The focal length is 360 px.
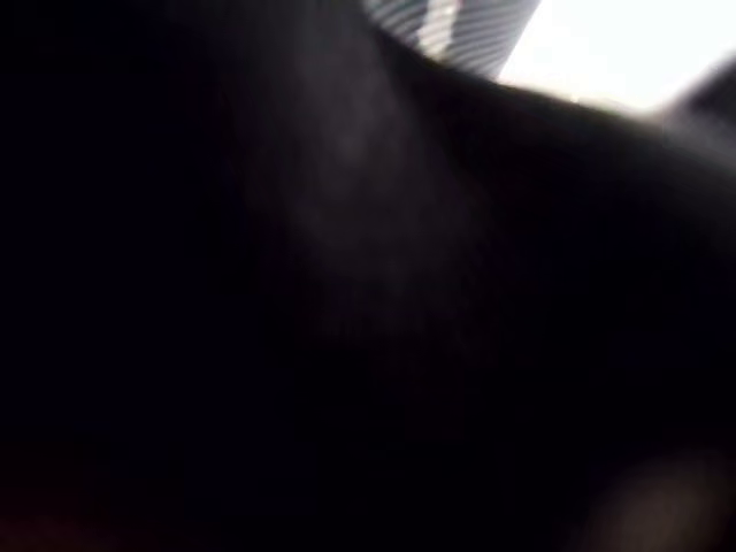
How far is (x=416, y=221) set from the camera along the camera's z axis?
0.09 meters

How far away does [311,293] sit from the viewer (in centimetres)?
8.2

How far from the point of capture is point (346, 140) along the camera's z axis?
0.08 m

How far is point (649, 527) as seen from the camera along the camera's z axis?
6.3 centimetres

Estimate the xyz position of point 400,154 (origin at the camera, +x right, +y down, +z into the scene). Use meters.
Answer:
(0.012, -0.033, 0.085)

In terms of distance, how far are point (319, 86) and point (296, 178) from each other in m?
0.02

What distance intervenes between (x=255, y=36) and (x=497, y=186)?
0.06 meters

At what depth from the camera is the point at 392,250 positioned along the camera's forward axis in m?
0.08

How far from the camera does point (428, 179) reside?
0.09 m

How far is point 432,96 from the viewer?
0.09 metres

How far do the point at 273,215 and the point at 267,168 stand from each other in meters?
0.01

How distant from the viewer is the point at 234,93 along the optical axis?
0.08 metres

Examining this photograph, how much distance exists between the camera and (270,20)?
2.99 inches

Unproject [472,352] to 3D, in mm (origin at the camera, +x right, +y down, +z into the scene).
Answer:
(28, 14, 84)

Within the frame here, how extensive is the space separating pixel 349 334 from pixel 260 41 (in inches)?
2.57

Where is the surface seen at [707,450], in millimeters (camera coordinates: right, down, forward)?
(65, 29, 65)

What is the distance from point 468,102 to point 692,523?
3.60 inches

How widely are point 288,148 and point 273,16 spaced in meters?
0.03
